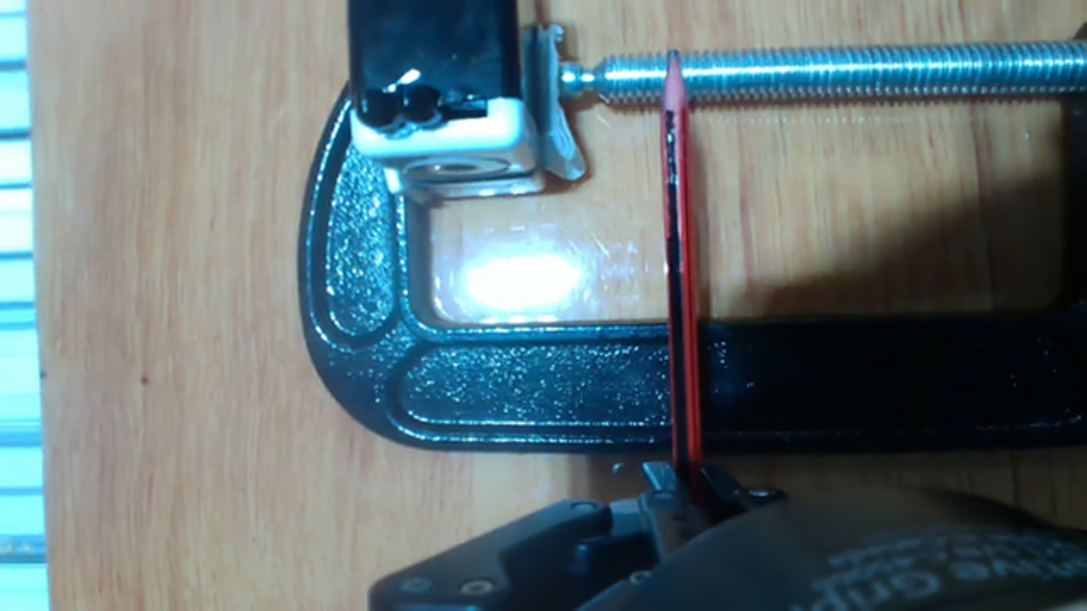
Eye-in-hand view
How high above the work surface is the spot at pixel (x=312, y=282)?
1.7 cm
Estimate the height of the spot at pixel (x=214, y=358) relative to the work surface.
0.0 cm
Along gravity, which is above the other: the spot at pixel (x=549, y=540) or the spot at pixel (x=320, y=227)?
the spot at pixel (x=549, y=540)
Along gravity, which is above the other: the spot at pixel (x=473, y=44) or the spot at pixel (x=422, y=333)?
the spot at pixel (x=473, y=44)
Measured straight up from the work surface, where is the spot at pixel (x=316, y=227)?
1.8 cm
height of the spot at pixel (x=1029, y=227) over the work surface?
0.0 cm
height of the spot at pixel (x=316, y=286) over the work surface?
1.7 cm
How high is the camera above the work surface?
27.4 cm
